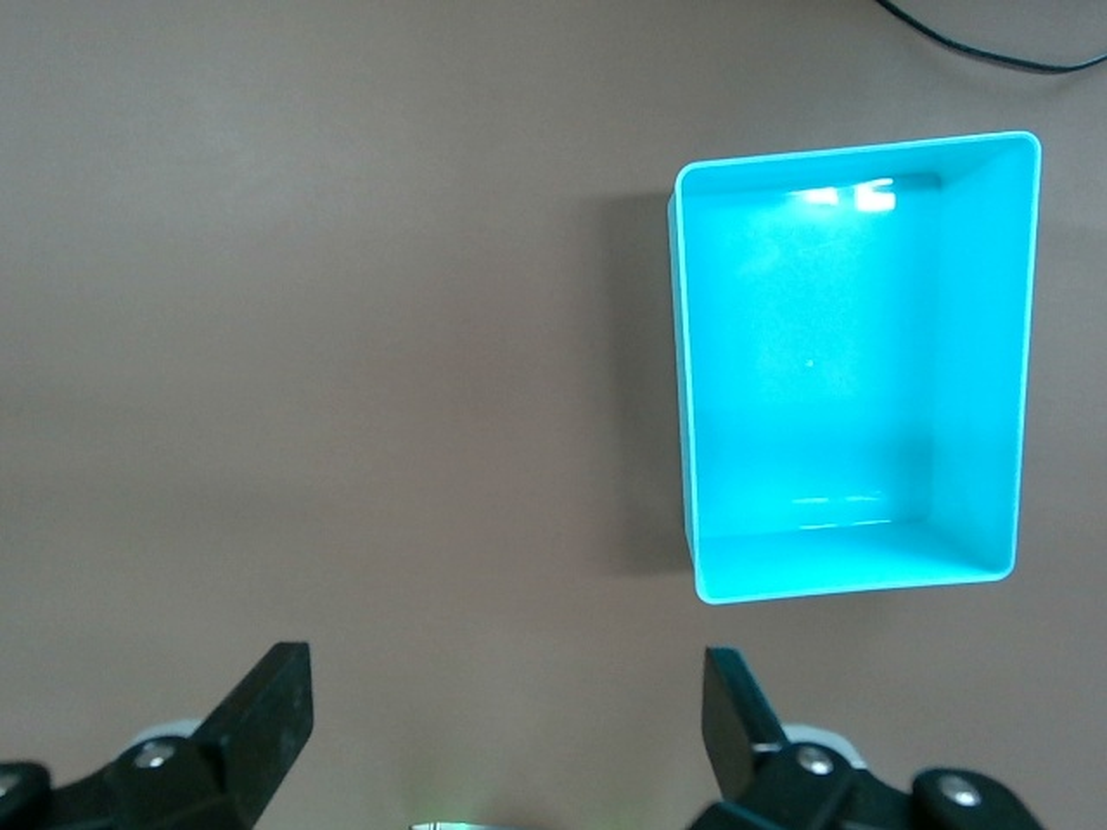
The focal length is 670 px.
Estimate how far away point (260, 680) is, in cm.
12.9
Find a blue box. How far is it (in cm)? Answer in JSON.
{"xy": [855, 284], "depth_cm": 55.4}
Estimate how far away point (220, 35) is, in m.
0.52
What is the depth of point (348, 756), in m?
0.66
